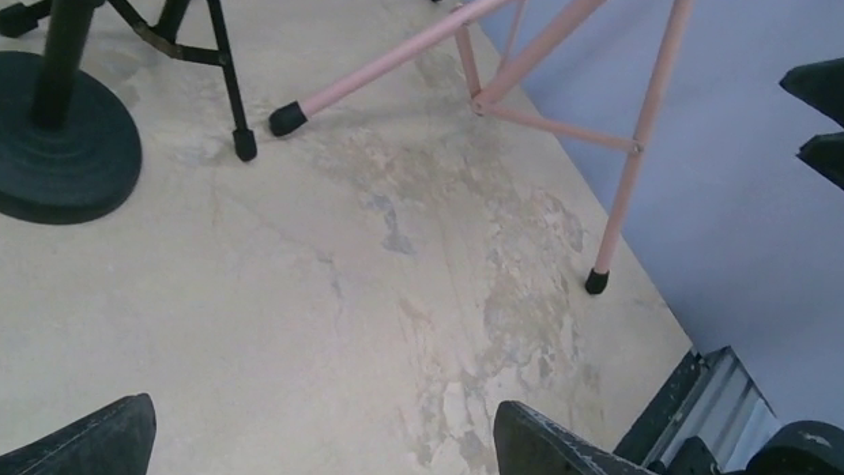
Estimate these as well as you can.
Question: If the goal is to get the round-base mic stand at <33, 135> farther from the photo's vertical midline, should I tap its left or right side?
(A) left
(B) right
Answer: (B) right

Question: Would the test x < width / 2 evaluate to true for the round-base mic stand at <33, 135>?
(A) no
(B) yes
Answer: (B) yes

